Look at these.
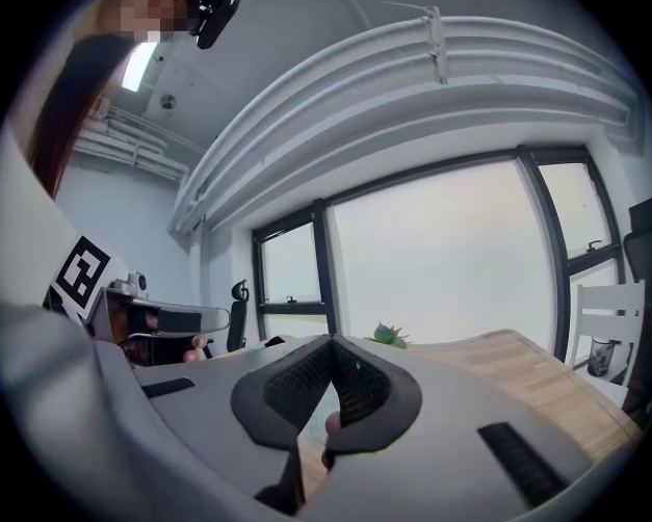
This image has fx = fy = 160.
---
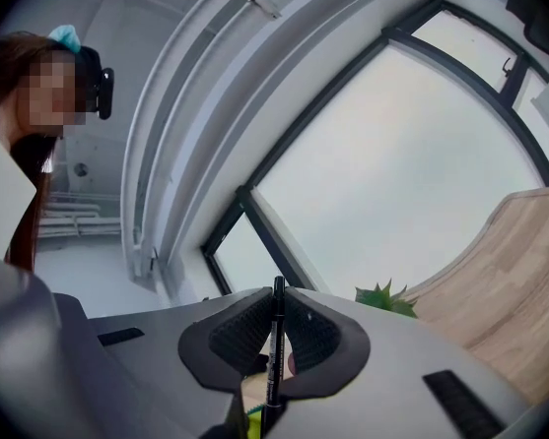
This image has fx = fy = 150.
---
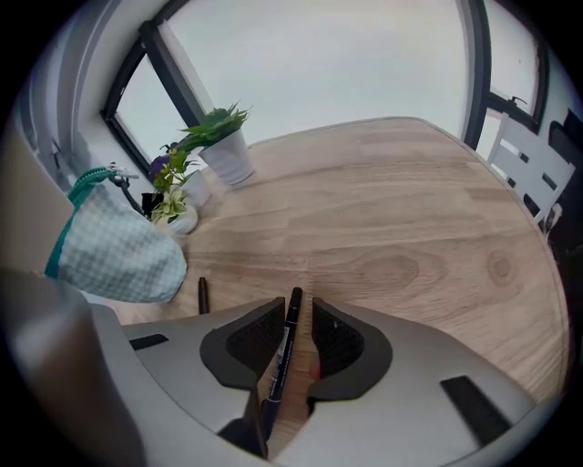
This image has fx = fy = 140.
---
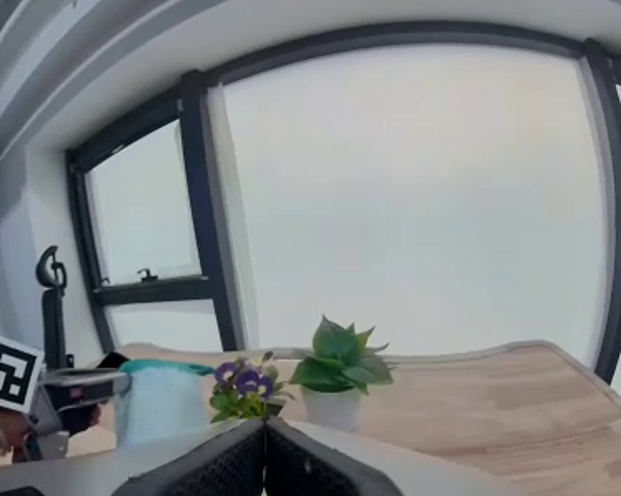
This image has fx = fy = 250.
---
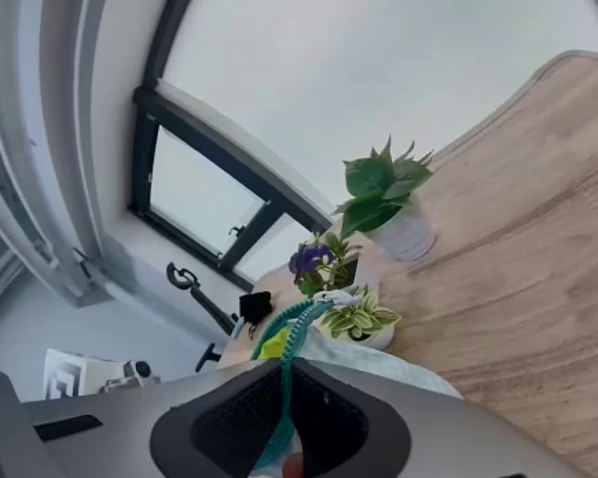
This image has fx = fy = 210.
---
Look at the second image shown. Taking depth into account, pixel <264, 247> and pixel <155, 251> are 59.6 inches apart.
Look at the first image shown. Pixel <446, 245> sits 33.9 inches from the camera.
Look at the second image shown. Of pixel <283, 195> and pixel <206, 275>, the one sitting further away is pixel <206, 275>.
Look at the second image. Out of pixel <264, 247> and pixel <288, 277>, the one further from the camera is pixel <264, 247>.
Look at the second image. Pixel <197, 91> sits 23.3 inches from the camera.
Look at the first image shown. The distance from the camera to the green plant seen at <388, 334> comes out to 18.9 inches.
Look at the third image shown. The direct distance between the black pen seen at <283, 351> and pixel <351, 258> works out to 3.7 inches.
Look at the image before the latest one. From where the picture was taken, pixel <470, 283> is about 34.6 inches away.
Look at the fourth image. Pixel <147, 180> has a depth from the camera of 40.2 inches.
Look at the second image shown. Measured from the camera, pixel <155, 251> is 62.4 inches away.
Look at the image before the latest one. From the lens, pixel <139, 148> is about 39.6 inches away.
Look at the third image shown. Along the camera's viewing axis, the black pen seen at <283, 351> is 3.3 inches out.
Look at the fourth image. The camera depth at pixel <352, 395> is 12.1 inches.
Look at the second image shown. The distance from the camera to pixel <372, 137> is 27.1 inches.
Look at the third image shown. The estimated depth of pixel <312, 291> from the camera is 4.4 inches.
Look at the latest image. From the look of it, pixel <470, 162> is 12.4 inches from the camera.
